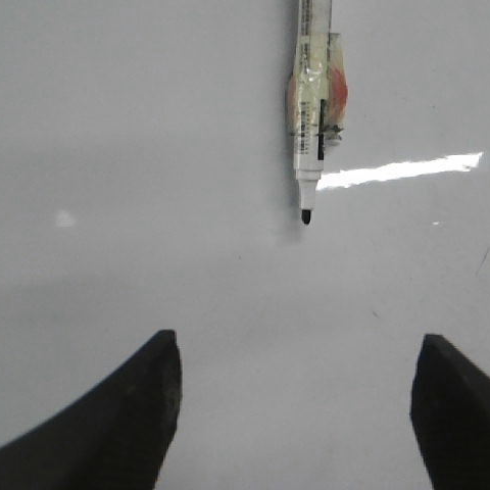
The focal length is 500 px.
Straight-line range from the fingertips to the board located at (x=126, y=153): 17 cm.
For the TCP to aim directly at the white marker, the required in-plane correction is 1 cm right and 5 cm up.
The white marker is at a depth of 23 cm.
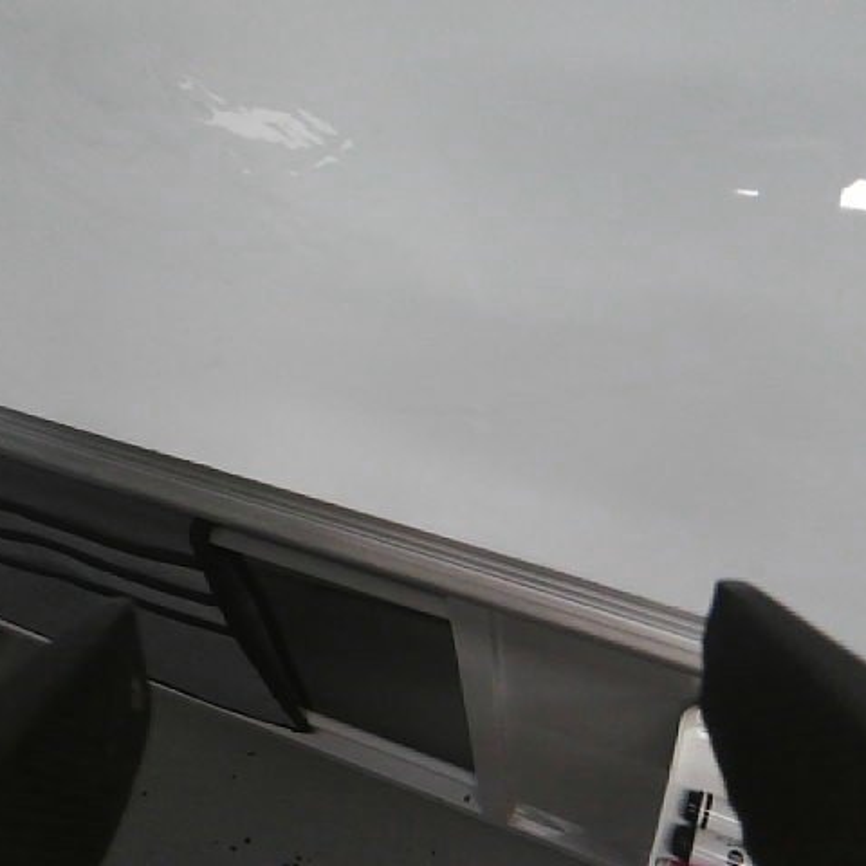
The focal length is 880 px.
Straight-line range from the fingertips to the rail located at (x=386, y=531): 20 cm.
